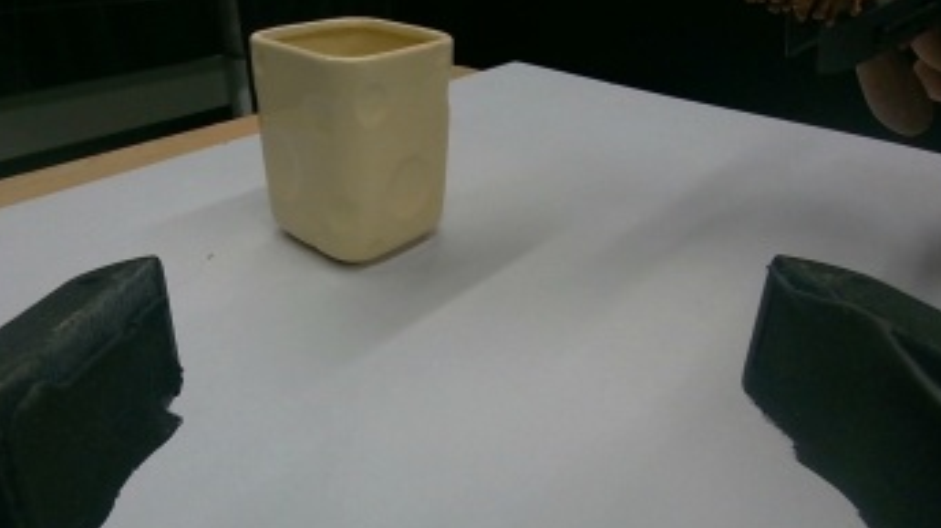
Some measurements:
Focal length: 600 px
Q: Looking at this picture, how long is the cup (centimetres)? Tell me briefly.
A: 14.1 centimeters, roughly.
Q: How wide is the cup where the fingers would close on it (centimetres)? Tell me briefly.
A: About 9.8 centimeters, judging by the image.
